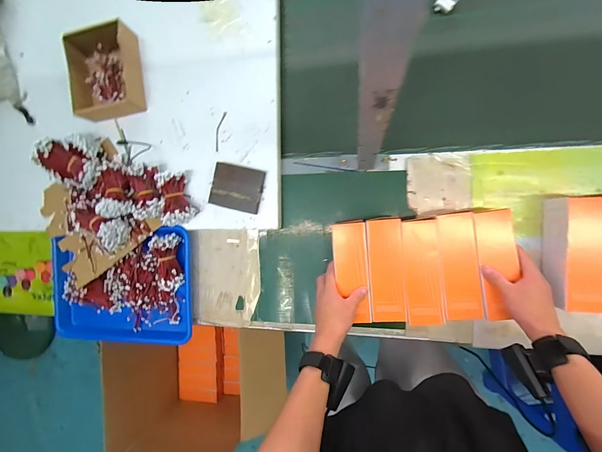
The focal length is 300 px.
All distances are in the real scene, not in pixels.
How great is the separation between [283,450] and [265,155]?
0.46 metres

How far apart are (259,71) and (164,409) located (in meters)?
1.31

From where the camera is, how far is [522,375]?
41.4cm

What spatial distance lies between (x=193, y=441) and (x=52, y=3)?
155.0 centimetres

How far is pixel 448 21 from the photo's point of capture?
2.021 ft

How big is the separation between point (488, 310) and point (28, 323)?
1866 millimetres

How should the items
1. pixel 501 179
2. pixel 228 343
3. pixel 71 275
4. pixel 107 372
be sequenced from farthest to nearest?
pixel 228 343 > pixel 107 372 > pixel 71 275 > pixel 501 179

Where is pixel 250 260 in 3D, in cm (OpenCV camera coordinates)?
(-10.3, 7.0, 61.1)

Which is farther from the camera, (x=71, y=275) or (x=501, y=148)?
(x=71, y=275)

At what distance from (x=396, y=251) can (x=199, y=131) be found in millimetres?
446

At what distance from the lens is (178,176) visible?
57.2cm

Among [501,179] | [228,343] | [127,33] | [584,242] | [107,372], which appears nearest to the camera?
[584,242]

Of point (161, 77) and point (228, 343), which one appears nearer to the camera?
point (161, 77)

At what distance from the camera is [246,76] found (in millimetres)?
586

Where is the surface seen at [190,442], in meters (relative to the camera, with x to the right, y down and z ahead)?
(-0.472, 0.922, 1.277)

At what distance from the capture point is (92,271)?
2.023ft

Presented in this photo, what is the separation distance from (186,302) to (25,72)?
0.62m

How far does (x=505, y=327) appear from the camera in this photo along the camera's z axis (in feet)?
1.71

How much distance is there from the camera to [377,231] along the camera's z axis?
51.3 centimetres

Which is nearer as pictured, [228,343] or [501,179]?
[501,179]

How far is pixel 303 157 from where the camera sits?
596mm

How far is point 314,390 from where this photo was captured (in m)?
0.39

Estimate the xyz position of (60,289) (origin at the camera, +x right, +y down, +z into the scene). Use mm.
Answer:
(-528, 140, 656)
